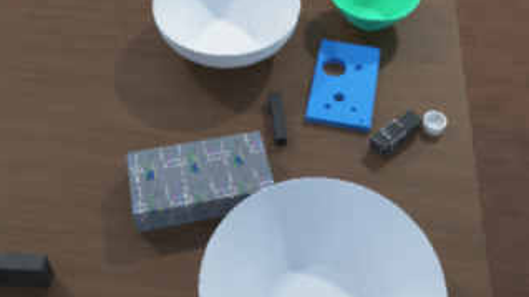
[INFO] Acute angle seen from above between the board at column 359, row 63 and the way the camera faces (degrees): 10
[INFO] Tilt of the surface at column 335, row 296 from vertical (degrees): 90
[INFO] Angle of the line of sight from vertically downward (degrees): 35
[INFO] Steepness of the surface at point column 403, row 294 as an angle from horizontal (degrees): 45
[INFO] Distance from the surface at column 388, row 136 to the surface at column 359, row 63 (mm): 147
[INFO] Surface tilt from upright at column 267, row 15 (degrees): 55
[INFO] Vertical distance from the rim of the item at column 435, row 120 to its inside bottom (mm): 11
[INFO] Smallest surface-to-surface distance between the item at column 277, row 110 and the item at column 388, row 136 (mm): 111
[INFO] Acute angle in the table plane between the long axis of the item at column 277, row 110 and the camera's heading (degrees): 7
